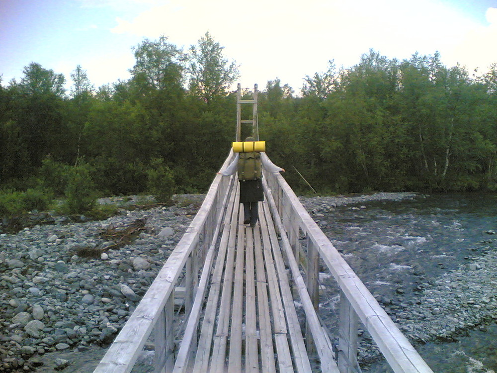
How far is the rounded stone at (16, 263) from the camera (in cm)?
765.6
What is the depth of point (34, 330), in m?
5.68
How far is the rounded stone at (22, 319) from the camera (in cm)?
582.8
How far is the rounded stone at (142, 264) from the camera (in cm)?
835.2
